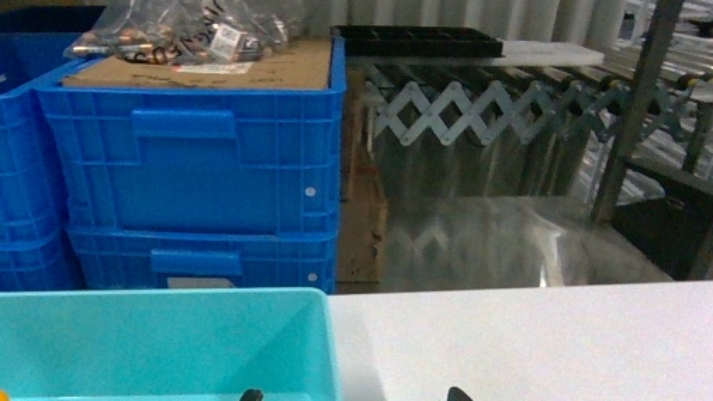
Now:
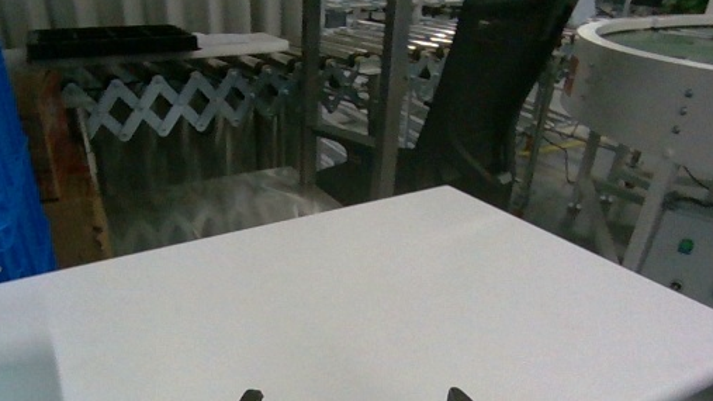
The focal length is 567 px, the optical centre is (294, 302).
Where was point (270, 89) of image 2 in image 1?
[574, 108]
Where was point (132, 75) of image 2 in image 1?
[422, 78]
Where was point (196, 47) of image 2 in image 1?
[499, 54]
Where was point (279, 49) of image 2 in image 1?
[590, 63]
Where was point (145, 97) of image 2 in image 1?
[437, 103]
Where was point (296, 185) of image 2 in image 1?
[583, 219]
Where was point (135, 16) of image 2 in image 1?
[431, 16]
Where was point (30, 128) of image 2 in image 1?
[340, 128]
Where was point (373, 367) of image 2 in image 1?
out of view
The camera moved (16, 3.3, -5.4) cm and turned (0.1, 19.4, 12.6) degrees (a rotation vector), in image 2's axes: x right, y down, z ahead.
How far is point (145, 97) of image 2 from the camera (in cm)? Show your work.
In image 1: (437, 103)
Lens distortion: small
With the camera's turn undone = (437, 103) rotated by (-0.1, -19.4, -12.6) degrees = (198, 102)
Parallax in x = 198 - 145 = 53 px
Pixels from centre = 198 - 294 = -96 px
Depth = (focal length × move right - pixels from centre × move ahead) / parallax = (567 × 16 - (-96) × (-5.4)) / 53 = (9072 - 518.4) / 53 = 8553.6 / 53 = 161.4 cm
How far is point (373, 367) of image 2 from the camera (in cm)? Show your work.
In image 1: out of view, so can't triangulate
Estimated depth ≈ 53.8 cm
